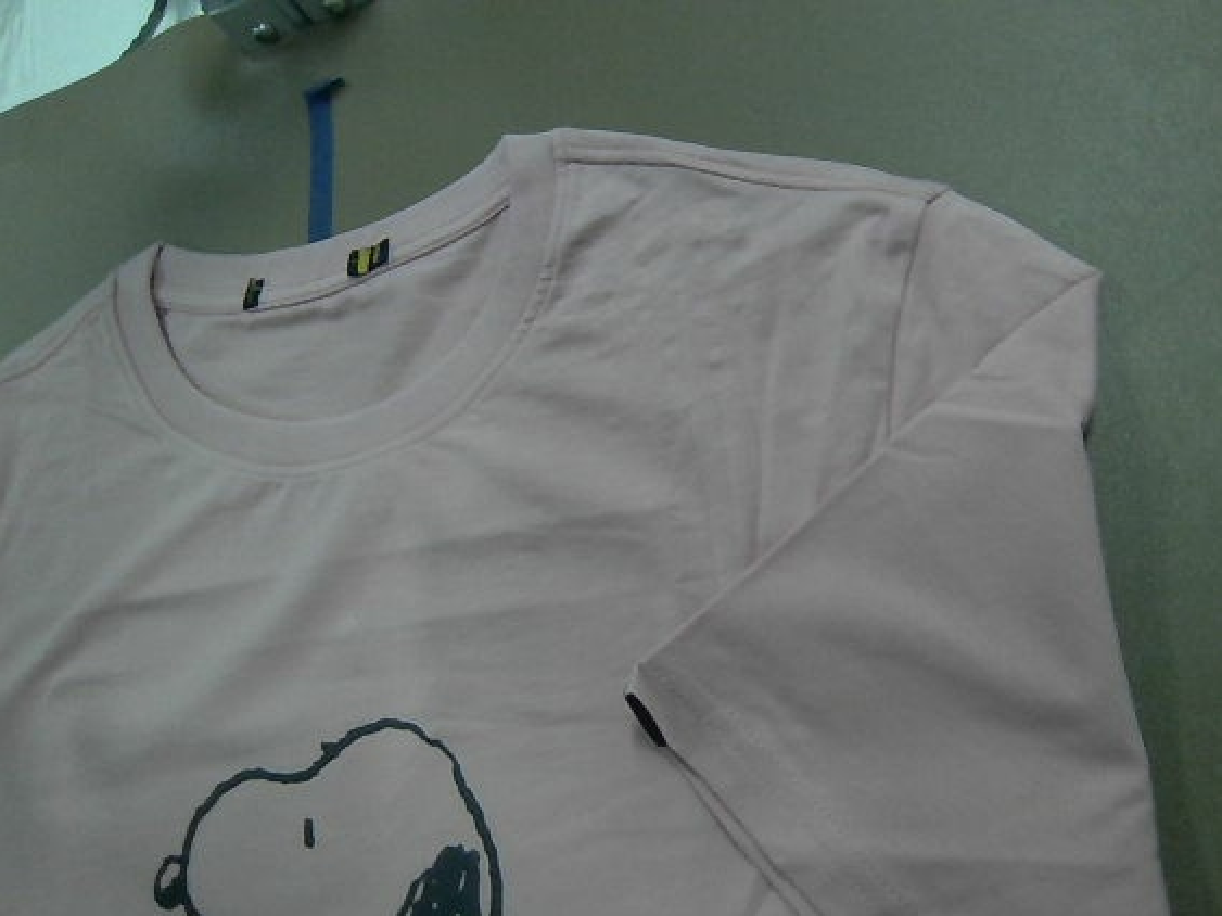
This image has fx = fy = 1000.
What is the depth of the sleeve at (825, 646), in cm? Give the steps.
Physical span ≈ 12.4 cm
Edges: (635, 670), (1109, 611)
Span in the image = √((1109 - 635)² + (670 - 611)²) = 478 px
Depth = focal length · physical span / span in the image = 1000 · 12.4 / 478 = 25.9 cm
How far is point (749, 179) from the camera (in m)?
0.32
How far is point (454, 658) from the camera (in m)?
0.30
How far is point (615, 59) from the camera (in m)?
0.35
